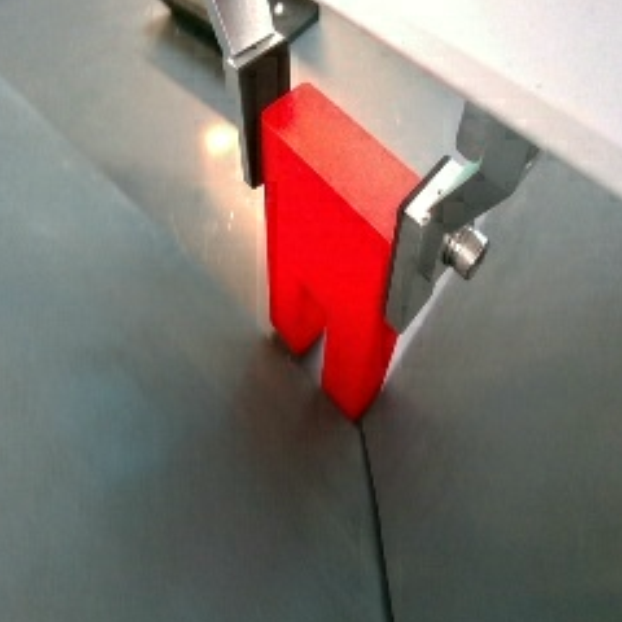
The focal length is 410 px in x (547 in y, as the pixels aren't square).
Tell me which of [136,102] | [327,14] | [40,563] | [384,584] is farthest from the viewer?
[327,14]

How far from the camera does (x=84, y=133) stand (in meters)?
0.305

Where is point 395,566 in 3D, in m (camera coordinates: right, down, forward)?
(0.027, 0.061, 0.128)

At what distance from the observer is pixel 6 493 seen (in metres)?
0.091

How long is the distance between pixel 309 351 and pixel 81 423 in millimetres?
123

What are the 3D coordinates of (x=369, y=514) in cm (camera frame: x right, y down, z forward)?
(2.2, 5.6, 15.0)

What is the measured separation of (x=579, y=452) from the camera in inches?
4.38

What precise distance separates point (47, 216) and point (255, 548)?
0.156 m

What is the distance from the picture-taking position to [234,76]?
0.139 metres

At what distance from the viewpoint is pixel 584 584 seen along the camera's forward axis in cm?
9.1

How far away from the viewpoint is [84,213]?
21.1cm

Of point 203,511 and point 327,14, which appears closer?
point 203,511

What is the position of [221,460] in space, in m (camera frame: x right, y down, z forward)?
(-0.029, 0.037, 0.132)

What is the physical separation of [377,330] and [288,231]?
0.046 metres

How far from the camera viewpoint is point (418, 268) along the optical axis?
113mm

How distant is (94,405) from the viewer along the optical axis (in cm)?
12.1

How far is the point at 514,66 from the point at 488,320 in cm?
12.8

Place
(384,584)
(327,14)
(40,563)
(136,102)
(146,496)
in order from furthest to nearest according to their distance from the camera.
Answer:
1. (327,14)
2. (136,102)
3. (384,584)
4. (146,496)
5. (40,563)

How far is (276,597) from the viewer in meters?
0.107

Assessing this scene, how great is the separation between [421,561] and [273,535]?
0.045 metres

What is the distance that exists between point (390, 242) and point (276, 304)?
9.3 cm

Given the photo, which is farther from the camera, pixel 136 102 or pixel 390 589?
pixel 136 102

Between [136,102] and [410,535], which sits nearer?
[410,535]
